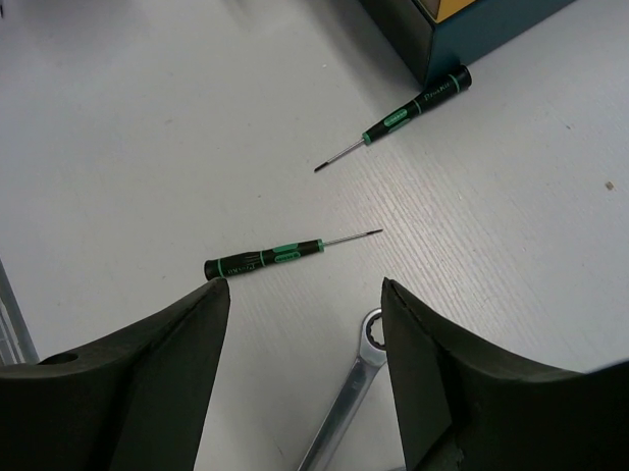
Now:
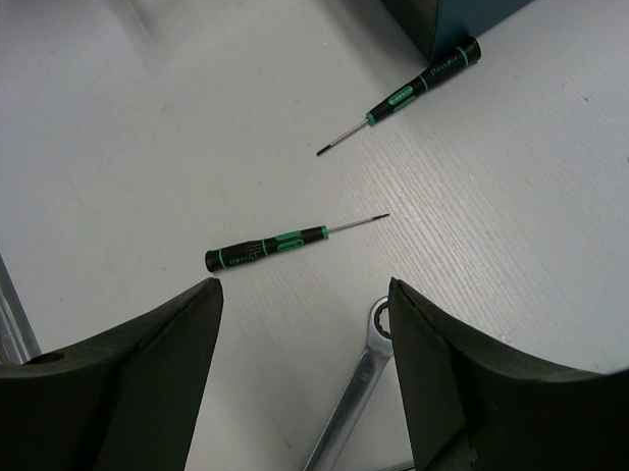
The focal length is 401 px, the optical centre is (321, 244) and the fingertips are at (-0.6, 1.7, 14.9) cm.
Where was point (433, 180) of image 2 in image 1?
[425, 199]
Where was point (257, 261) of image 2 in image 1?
[255, 271]
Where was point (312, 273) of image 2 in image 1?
[307, 285]
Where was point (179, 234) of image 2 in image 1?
[179, 244]
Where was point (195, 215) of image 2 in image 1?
[195, 226]
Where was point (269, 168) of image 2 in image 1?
[268, 182]
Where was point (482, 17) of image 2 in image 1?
[473, 48]
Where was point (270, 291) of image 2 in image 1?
[267, 301]
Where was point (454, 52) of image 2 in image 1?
[446, 79]
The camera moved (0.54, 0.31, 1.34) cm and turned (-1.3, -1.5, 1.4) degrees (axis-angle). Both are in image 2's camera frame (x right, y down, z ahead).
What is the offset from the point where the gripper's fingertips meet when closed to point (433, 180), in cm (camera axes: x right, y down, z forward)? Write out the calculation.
Same point in image 1: (425, 199)
Lens distortion: small
Without the rotation = (425, 199) rotated by (1.3, 1.5, -1.4) degrees = (435, 187)
Parallax in y = 187 - 180 = 7 px, too small to triangulate
Depth by eye ≈ 30.7 cm
Right of the camera = (x - centre x) × depth / focal length = (433 - 321) × 30.7 / 401 = 8.6 cm
Down from the camera = (y - centre y) × depth / focal length = (180 - 244) × 30.7 / 401 = -4.9 cm
Offset = (right, down, depth) - fingertips = (8.6, -4.9, 30.7) - (-0.6, 1.7, 14.9) = (9.2, -6.6, 15.8) cm
Between the fingers? no
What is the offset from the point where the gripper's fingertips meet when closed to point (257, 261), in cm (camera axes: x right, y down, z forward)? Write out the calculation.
Same point in image 1: (255, 271)
Lens distortion: small
Without the rotation = (255, 271) rotated by (1.3, 1.5, -1.4) degrees = (266, 263)
Parallax in x = 266 - 257 = 9 px, too small to triangulate
Depth by eye ≈ 32.2 cm
Right of the camera = (x - centre x) × depth / focal length = (257 - 321) × 32.2 / 401 = -5.1 cm
Down from the camera = (y - centre y) × depth / focal length = (261 - 244) × 32.2 / 401 = 1.4 cm
Offset = (right, down, depth) - fingertips = (-5.1, 1.4, 32.2) - (-0.6, 1.7, 14.9) = (-4.5, -0.3, 17.3) cm
Between the fingers? no
